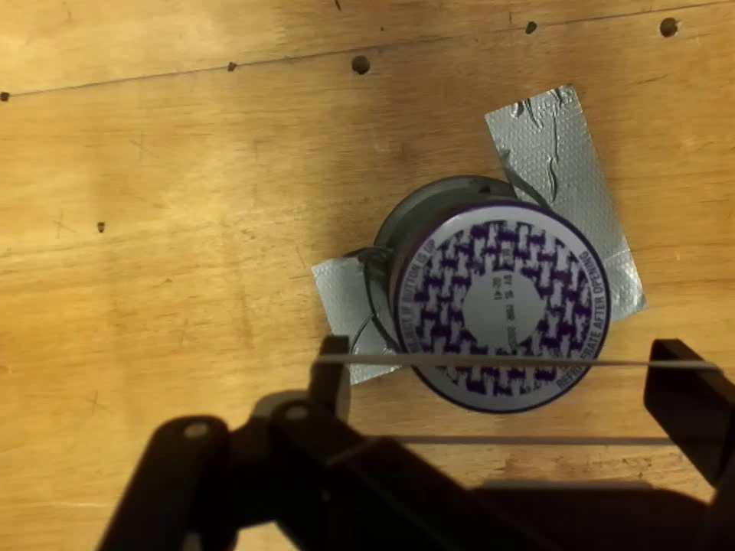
Operator: Please report the distance between the lens and the surface at 60,513. Answer in a sentence.
Robot: The z-distance from the camera to the surface at 60,513 is 34.1 cm.
Operator: Tell me the distance from the camera to the surface at 364,308. Answer in a sentence.
Robot: The surface at 364,308 is at a depth of 31.4 cm.
Operator: When you look at this picture and think about how far things are from the camera, which would you say is nearer, the lid at 502,310 or the surface at 152,126? Answer in a sentence.
Robot: Between the lid at 502,310 and the surface at 152,126, the one that comes first in depth is the lid at 502,310.
Operator: I'd like the distance from the camera to the surface at 530,258. Answer in a sentence.
Robot: Measured from the camera, the surface at 530,258 is 16.8 cm away.
Operator: Could you work out the distance between the surface at 662,63 and the lid at 502,310? Answer in a sentence.
Robot: The distance separating the surface at 662,63 and the lid at 502,310 is roughly 20.7 cm.
Operator: i need the depth for the surface at 215,333
Answer in a sentence.
Robot: The range from the camera to the surface at 215,333 is 32.4 cm.
